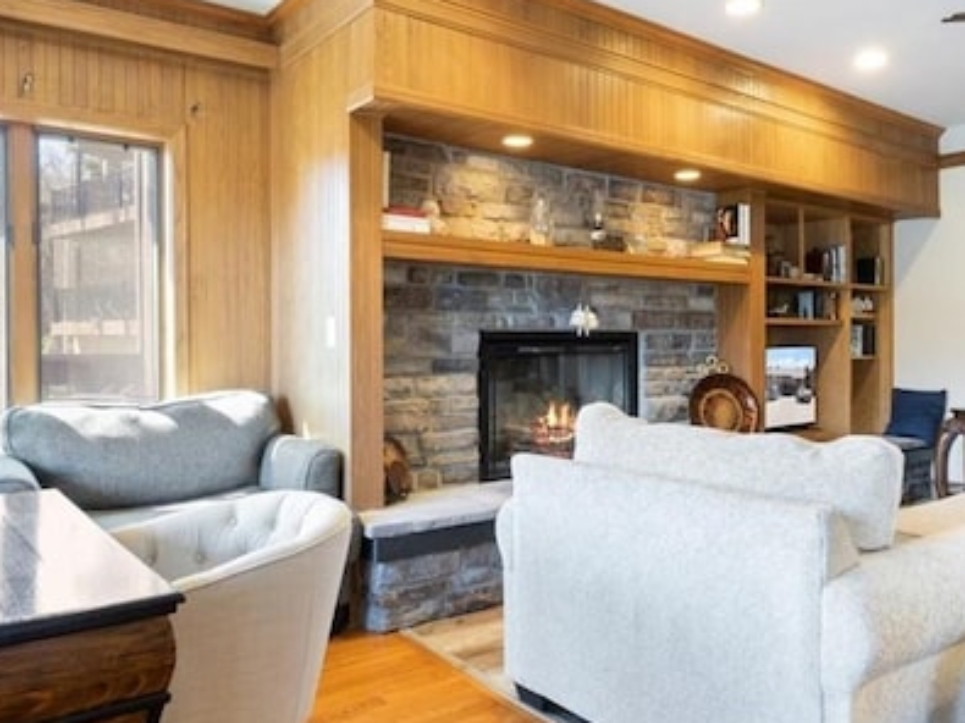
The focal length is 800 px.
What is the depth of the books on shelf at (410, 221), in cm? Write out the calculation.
Edges: (382, 219), (432, 222)
Physical span ≈ 22.4 cm
Span in the image = √((432 − 382)² + (222 − 219)²) = 50 px
Depth = focal length × physical span ÷ span in the image = 800 × 22.4 ÷ 50 = 358.4 cm
